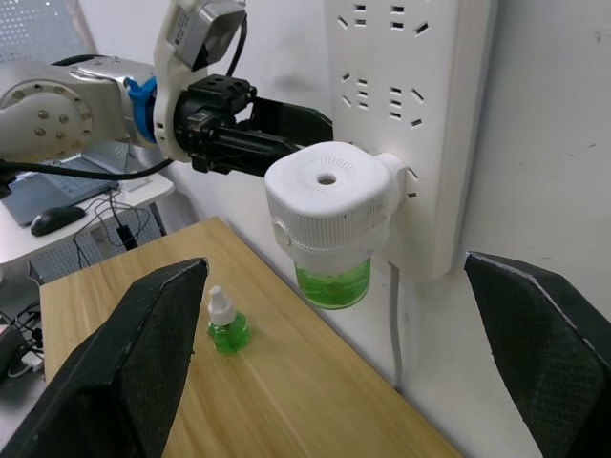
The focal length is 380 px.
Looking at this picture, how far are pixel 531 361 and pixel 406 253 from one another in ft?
0.449

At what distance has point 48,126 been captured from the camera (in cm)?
22.4

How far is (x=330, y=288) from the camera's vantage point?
0.578 ft

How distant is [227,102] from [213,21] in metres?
0.044

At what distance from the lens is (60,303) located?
53.4 cm

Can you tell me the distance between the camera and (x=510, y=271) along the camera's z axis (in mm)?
84

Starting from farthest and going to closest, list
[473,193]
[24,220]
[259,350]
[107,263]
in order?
[24,220], [107,263], [259,350], [473,193]

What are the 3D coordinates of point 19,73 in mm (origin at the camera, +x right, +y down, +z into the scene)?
(-170, -92, 217)

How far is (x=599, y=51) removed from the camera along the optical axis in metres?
0.130

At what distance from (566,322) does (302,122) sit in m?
0.199

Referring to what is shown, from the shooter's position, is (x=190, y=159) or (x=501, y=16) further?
(x=190, y=159)

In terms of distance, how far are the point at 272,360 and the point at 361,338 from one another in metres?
0.098

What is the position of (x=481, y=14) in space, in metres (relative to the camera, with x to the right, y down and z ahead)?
(0.062, -0.075, 0.129)

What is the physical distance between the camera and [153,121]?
9.66 inches

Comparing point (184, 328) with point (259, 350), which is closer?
point (184, 328)

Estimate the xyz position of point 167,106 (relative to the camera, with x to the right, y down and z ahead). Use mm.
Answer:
(-83, -73, 222)

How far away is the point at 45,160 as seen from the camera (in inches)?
9.19

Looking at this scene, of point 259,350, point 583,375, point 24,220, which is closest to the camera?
point 583,375

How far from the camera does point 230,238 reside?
62.2 centimetres

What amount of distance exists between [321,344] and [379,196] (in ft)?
0.969

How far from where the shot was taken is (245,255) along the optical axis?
57.4cm

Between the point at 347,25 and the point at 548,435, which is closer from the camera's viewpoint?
the point at 548,435

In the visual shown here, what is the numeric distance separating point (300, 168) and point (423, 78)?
2.46 inches
